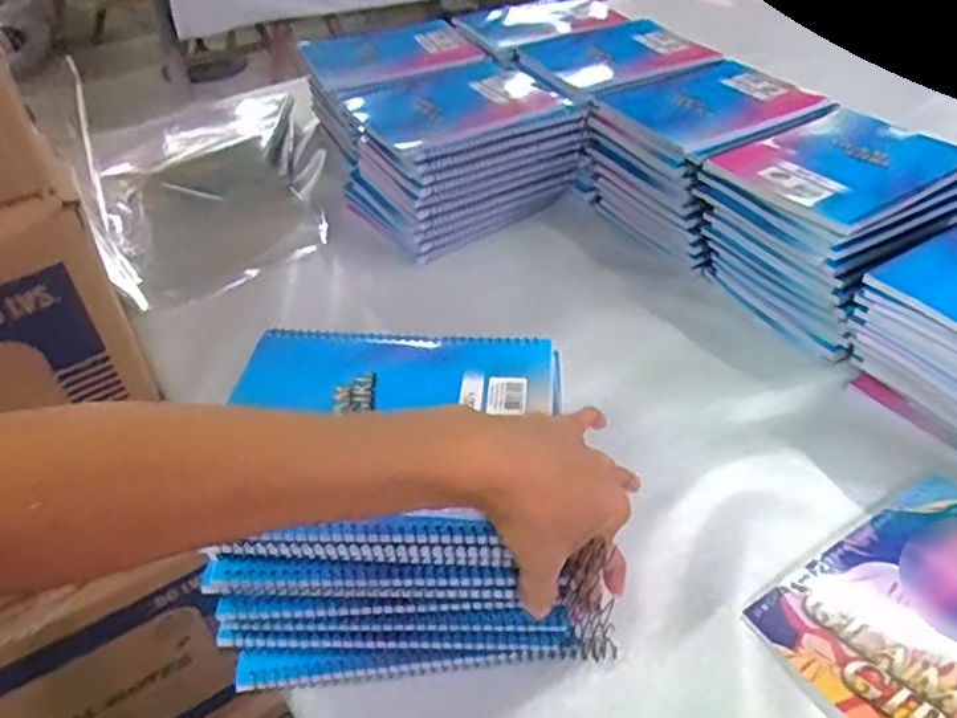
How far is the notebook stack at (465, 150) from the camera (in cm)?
83.1
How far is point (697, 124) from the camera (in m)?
0.73
